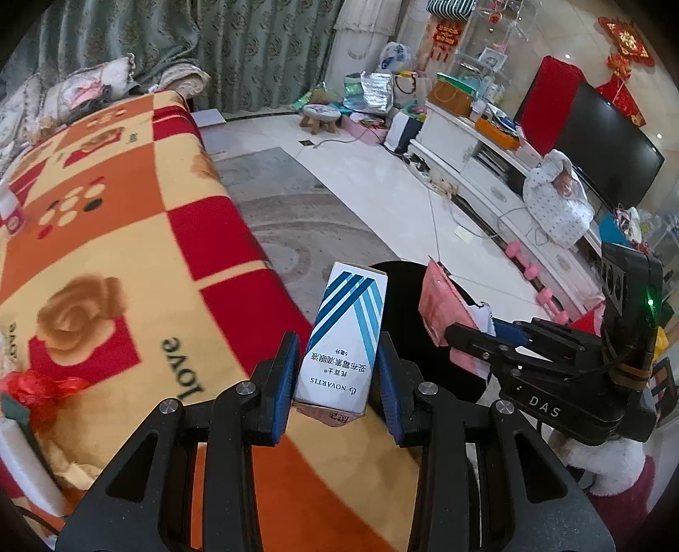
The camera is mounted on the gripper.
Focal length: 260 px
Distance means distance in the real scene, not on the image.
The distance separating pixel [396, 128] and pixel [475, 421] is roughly 75.1 in.
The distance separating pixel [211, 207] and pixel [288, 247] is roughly 25.0 in.
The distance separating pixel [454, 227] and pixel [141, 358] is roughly 54.8 in.
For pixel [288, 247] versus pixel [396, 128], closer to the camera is pixel [288, 247].
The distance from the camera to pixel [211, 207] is 11.5 in.
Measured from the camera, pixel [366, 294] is 4.8 in away.
